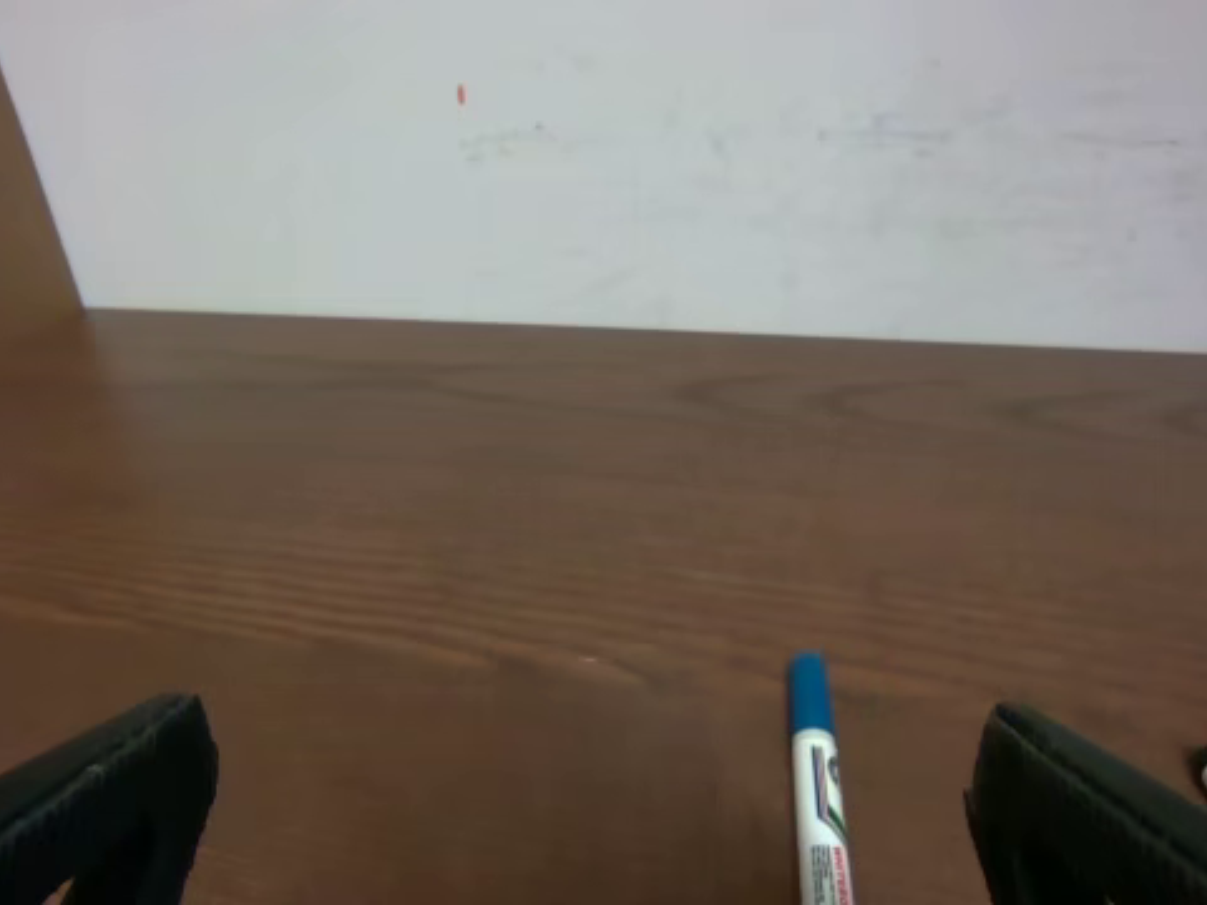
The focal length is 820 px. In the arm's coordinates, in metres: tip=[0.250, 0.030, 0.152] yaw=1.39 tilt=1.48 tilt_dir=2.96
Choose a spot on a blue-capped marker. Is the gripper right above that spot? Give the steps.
Blue-capped marker: pixel (815, 770)
Where the gripper would land: below the image
Offset right in the image ≈ 0.073 m
Offset up in the image ≈ 0.109 m
Image right, in the arm's axes = (cos(yaw), sin(yaw)) = (cos(1.39), sin(1.39)) = (0.180, 0.984)
Image up, in the arm's axes = (-sin(yaw), cos(yaw)) = (-0.984, 0.180)
Move = offset right × image right + offset up × image up = 0.073 × (0.180, 0.984) + 0.109 × (-0.984, 0.180) = (-0.094, 0.091) m
Goal = tip + move = (0.250, 0.030) + (-0.094, 0.091) = (0.156, 0.121) m
Distance to move = √((-0.094)² + 0.091²) = 0.131 m
Lined up (within 0.02 m)? 0.131 ≥ 0.02, so no
